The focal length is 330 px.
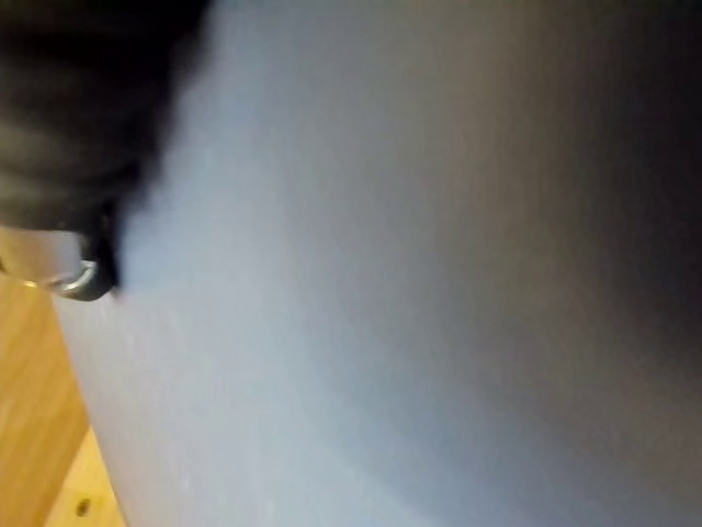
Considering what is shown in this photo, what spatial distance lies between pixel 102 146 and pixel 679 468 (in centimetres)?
11.8

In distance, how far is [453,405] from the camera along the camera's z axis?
0.081 metres

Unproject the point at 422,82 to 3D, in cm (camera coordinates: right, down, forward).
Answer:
(1.6, -3.8, 6.5)

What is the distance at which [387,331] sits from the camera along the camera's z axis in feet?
0.283

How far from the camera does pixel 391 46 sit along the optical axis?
66 mm

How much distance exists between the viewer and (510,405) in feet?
0.242

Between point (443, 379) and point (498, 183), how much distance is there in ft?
0.153

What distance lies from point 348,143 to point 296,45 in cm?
2.5

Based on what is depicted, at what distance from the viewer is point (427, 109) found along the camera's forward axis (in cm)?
6.6

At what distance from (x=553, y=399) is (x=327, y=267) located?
0.059 meters

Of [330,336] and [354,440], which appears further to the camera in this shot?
[330,336]

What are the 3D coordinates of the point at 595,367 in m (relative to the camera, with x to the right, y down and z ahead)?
(0.049, 0.017, 0.063)

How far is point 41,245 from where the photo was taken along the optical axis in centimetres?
6.7

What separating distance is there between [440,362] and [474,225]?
34 mm

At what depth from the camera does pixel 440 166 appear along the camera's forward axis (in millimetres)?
68

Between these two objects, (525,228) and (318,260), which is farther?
(318,260)

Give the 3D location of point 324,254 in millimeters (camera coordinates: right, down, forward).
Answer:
(-4, -6, 90)

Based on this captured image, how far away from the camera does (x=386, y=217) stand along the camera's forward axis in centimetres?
7.7

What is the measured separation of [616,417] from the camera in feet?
0.209

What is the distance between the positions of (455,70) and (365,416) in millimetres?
71
